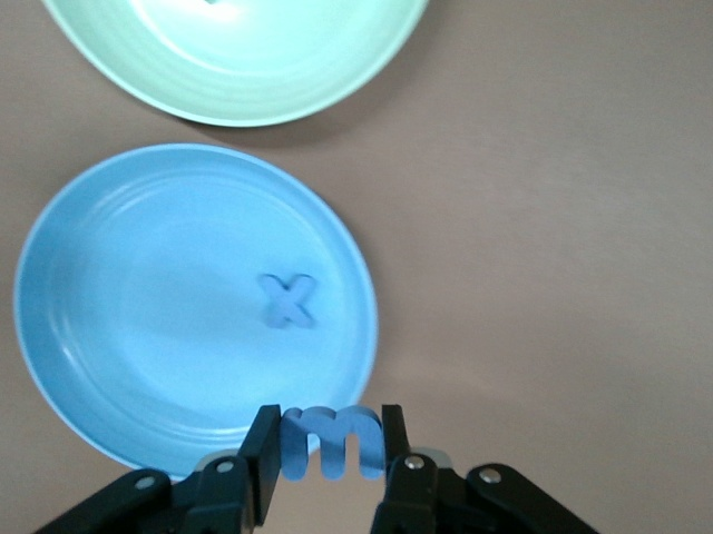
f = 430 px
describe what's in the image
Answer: A black two-finger gripper holds a blue m-shaped piece by the edge of a blue plate with a blue X-shaped piece on it, with part of a mint green dish at the top, all on a plain brownish-grey surface.
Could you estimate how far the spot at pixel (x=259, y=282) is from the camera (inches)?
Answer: 10.4
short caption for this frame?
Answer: Gripper holding blue letter M near plates
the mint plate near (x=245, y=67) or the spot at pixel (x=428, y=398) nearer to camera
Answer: mint plate near (x=245, y=67)
